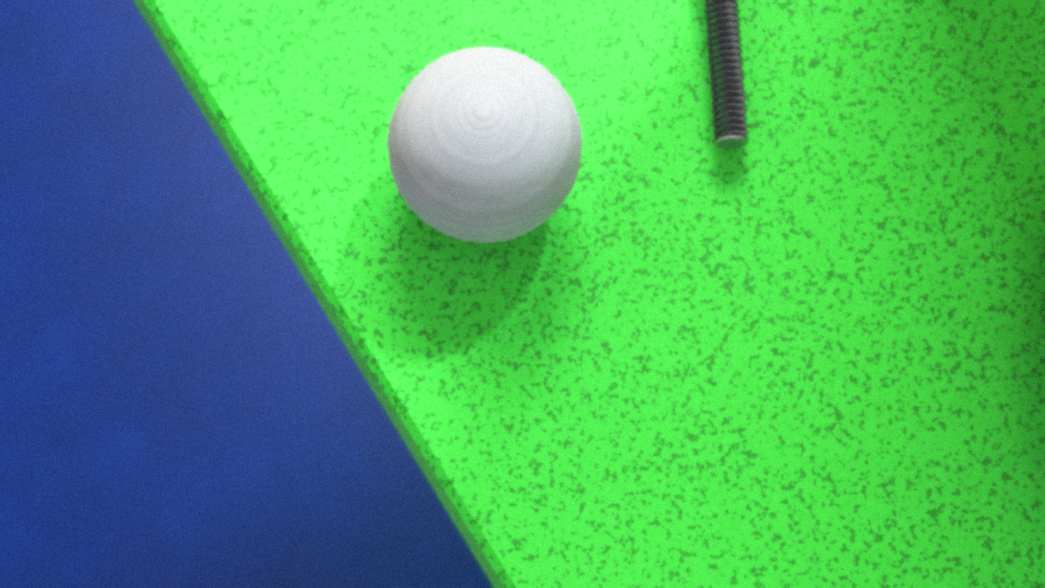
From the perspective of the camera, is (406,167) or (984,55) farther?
(984,55)

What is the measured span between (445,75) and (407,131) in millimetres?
14

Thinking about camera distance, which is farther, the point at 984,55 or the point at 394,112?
the point at 984,55

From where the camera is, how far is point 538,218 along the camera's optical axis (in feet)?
1.751

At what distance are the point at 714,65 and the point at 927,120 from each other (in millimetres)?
51

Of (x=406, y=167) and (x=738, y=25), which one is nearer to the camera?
(x=406, y=167)

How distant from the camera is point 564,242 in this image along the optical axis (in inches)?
21.94

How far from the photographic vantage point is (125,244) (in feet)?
4.411

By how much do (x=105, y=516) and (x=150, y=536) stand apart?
1.04 inches

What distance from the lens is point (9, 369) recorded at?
132.4cm

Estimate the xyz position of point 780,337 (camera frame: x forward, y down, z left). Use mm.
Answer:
(551, 10, -58)

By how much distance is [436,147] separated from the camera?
522 mm

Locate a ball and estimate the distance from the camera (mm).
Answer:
(484, 144), 520 mm

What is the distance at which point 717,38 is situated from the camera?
562 mm

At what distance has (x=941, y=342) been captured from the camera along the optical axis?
55.1 cm

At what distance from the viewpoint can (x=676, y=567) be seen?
0.536 meters

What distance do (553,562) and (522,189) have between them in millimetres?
82

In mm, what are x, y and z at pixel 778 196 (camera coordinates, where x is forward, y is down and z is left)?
(560, -22, -58)
